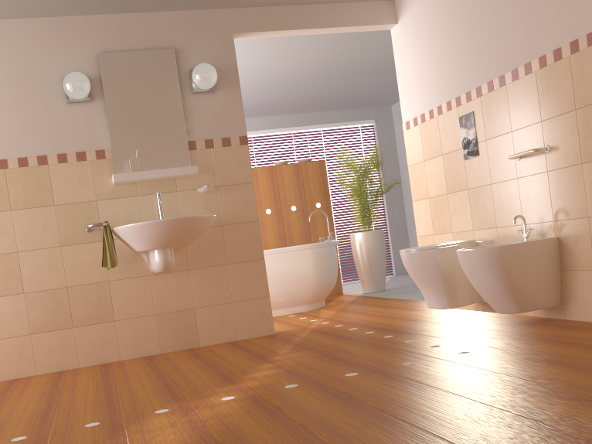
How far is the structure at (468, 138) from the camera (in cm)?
432.8
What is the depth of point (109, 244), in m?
4.31
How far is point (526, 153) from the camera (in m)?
3.72
